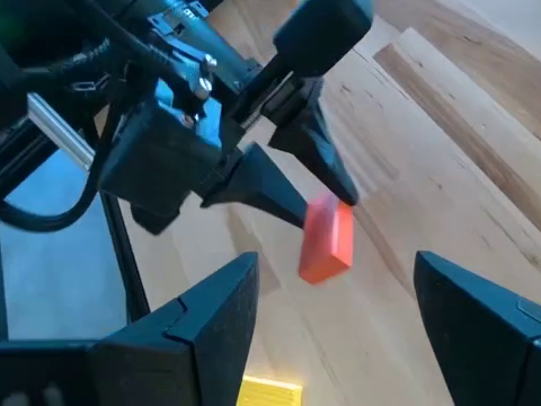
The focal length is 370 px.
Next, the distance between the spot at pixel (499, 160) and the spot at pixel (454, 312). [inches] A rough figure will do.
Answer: The distance is about 9 inches.
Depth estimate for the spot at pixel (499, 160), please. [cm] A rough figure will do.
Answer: About 25 centimetres from the camera.
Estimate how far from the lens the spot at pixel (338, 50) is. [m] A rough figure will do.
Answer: The camera is 0.17 metres from the spot at pixel (338, 50).
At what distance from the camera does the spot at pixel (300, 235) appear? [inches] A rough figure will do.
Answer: I'd estimate 12 inches.
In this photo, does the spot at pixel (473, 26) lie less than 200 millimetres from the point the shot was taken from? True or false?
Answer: False
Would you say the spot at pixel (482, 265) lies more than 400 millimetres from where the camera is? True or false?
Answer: False
